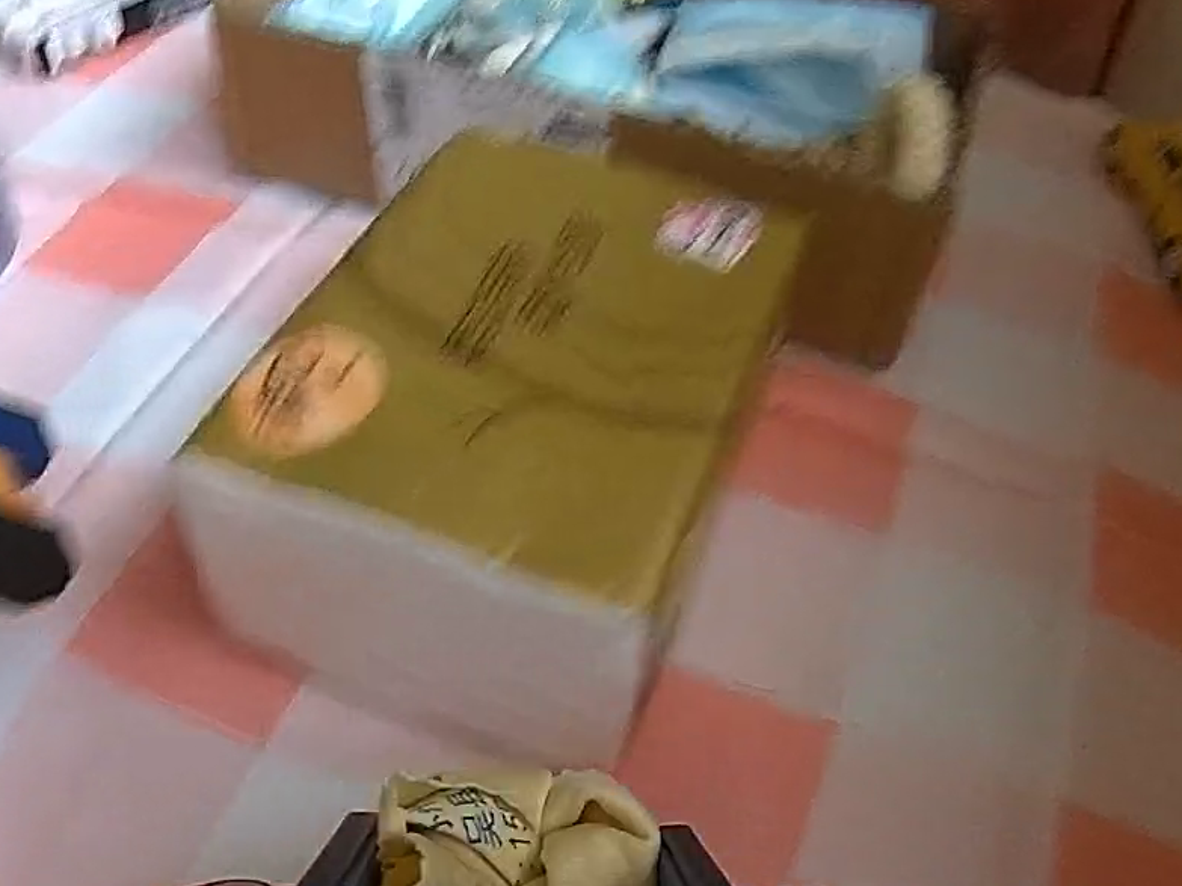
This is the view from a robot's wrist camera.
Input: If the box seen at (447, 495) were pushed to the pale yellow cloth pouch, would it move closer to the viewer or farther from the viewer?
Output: Closer.
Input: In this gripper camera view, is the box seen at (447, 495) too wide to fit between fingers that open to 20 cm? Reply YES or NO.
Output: NO.
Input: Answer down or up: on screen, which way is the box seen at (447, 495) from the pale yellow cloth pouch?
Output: Up.
